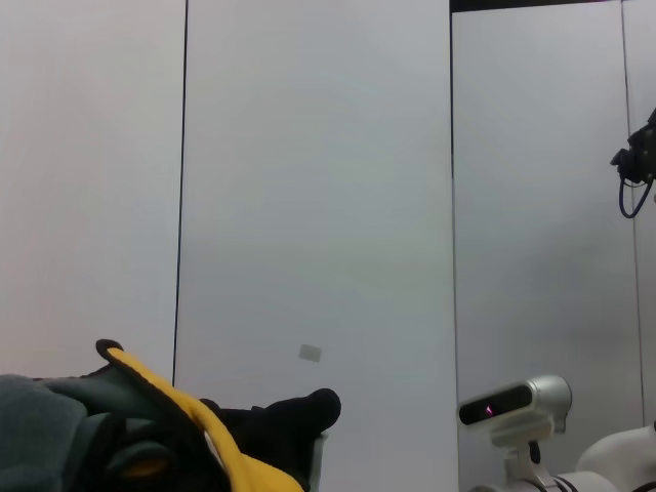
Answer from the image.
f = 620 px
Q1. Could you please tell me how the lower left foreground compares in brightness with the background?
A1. Darker than the background

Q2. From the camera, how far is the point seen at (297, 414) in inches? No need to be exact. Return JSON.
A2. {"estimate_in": 21}

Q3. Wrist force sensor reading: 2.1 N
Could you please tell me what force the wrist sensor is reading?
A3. 2.1 N

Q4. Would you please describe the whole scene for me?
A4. Tall, pale panels with thin dark seams fill most of the background. At the lower left is a dark grey and black item with a yellow edge, and at the lower right is a silver and black camera-like device on a white mount. Something black with a dangling loop shows at the right edge.

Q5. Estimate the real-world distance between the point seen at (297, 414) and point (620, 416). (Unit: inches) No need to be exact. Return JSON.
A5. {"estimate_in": 44}

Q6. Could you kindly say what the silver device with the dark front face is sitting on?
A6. A white mount

